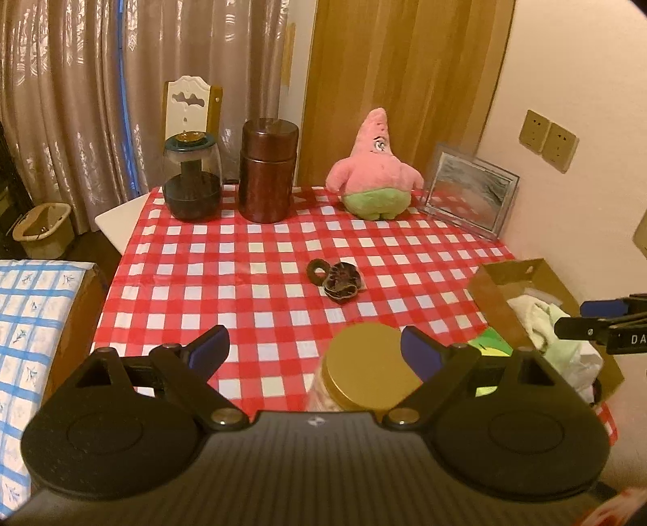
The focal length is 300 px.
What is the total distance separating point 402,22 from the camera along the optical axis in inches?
19.21

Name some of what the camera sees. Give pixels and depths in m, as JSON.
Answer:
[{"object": "gold-lidded jar", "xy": [366, 374], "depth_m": 0.239}]

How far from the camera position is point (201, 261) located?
49.6 cm

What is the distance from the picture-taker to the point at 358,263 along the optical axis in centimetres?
54.2

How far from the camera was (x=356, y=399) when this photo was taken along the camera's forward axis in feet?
0.727

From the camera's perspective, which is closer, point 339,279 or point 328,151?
point 339,279

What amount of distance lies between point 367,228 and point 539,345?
40.7 cm

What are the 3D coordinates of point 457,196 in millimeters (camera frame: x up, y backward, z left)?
(141, -647, -337)

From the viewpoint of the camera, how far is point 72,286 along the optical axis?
70.6 cm

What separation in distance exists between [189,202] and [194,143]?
0.376 ft

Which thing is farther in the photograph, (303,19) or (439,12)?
(303,19)

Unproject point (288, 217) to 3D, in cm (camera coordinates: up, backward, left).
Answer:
(8.1, -62.8, 5.6)

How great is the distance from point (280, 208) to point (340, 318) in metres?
0.264

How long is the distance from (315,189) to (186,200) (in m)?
0.313

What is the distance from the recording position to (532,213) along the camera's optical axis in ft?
1.847

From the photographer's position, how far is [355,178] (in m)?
0.595

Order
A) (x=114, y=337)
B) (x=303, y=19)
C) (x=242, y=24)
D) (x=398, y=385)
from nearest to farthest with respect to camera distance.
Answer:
(x=398, y=385), (x=114, y=337), (x=303, y=19), (x=242, y=24)

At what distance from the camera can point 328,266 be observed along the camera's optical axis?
520mm
